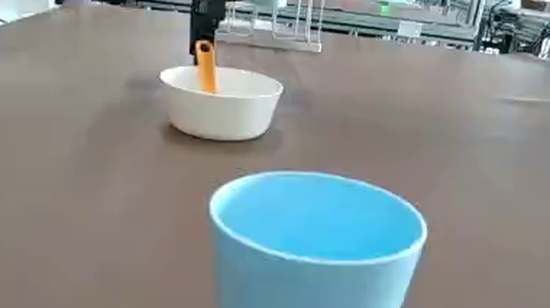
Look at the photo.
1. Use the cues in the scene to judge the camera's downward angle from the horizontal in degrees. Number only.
19
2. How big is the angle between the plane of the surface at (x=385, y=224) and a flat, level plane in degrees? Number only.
76
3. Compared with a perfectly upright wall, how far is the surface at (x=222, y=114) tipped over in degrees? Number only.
12
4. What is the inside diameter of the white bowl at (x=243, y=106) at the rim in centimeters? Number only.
10.7
